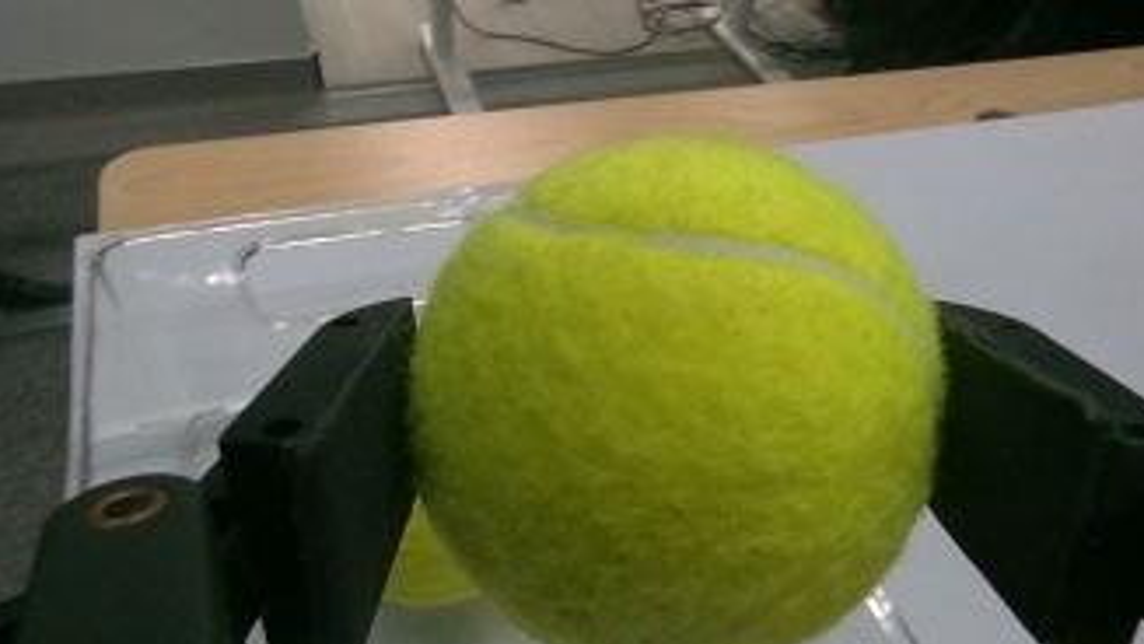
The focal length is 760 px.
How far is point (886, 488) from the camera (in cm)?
8.9
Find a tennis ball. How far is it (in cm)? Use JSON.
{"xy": [676, 404], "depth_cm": 8.1}
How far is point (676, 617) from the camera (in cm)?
8.8
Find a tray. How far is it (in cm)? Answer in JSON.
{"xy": [194, 299], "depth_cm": 23.3}
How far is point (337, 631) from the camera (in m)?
0.082
